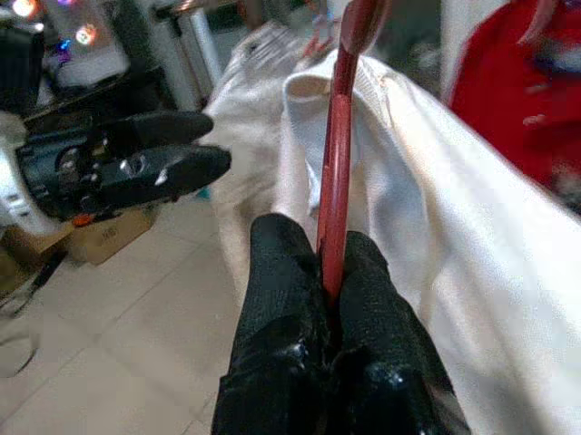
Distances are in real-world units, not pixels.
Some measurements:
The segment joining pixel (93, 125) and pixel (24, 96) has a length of 35 millimeters.
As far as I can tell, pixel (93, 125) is 201 millimeters from the camera.
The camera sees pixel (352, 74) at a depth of 74 millimeters.
